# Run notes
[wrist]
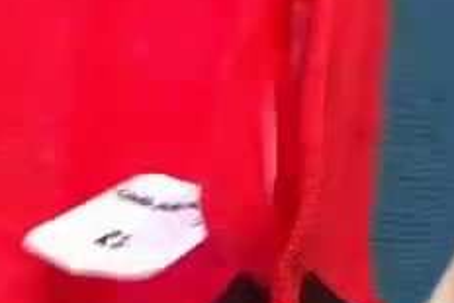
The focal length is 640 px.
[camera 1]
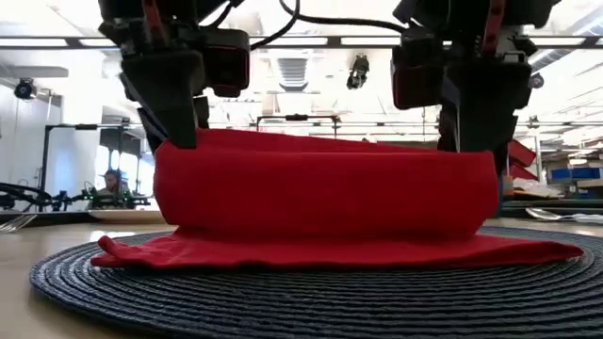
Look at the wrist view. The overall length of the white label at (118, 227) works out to four centimetres.
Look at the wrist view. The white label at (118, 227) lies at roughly fifteen centimetres from the camera.
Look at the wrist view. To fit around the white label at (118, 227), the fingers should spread two centimetres.
